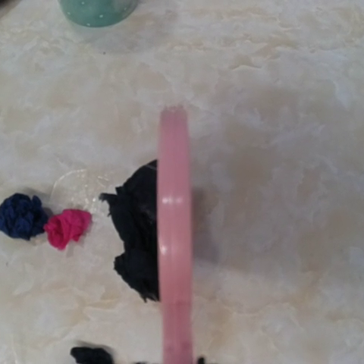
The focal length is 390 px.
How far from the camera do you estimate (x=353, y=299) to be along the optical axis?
0.285m

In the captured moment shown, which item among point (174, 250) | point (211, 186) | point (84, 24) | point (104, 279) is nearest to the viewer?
point (174, 250)

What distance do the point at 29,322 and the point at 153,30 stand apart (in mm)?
266

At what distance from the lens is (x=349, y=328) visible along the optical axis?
279mm

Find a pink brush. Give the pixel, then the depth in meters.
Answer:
[174,228], 0.112 meters

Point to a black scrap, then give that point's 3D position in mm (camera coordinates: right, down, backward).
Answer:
(138, 236), at (-24, 30, -214)

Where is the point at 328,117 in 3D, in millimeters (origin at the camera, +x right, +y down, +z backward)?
(127, -56, -324)

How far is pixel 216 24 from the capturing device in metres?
0.342

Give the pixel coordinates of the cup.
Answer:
(95,10)

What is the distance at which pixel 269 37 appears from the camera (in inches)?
13.46

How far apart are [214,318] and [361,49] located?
0.284 metres

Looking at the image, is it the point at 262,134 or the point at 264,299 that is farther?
the point at 262,134

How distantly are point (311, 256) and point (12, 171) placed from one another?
0.247m

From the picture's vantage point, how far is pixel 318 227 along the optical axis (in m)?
0.298

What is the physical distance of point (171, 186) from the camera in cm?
11.5

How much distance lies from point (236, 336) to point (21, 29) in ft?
1.062

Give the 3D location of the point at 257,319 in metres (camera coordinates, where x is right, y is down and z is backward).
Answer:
(0.057, 0.103, -0.277)

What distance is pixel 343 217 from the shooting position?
0.302 meters

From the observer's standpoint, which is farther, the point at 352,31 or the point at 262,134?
the point at 352,31

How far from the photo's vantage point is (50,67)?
0.320 m
